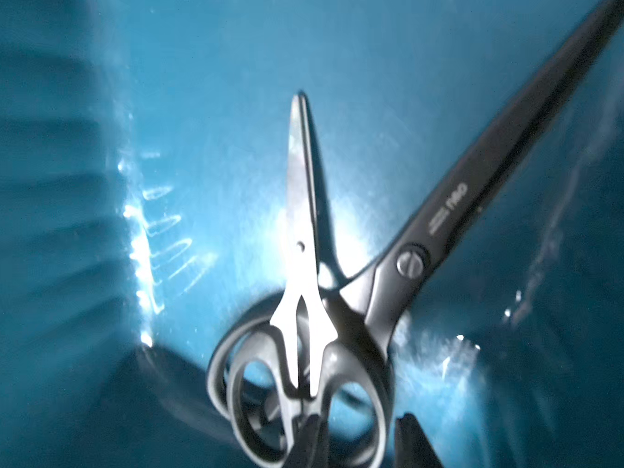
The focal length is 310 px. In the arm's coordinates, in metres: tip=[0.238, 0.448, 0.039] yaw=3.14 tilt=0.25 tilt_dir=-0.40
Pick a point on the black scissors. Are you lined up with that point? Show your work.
Black scissors: pixel (345, 328)
Where the gripper would land: (356, 387)
Offset right in the image ≈ -0.003 m
Offset up in the image ≈ 0.025 m
Image right, in the arm's axes = (cos(yaw), sin(yaw)) = (cos(3.14), sin(3.14)) = (-1.000, 0.002)
Image up, in the arm's axes = (-sin(yaw), cos(yaw)) = (-0.002, -1.000)
Move = offset right × image right + offset up × image up = -0.003 × (-1.000, 0.002) + 0.025 × (-0.002, -1.000) = (0.003, -0.025) m
New position = tip + move = (0.238, 0.448) + (0.003, -0.025) = (0.241, 0.423) m
Distance to move = √(0.003² + (-0.025)²) = 0.025 m
Lined up (within 0.02 m)? 0.025 ≥ 0.02, so no
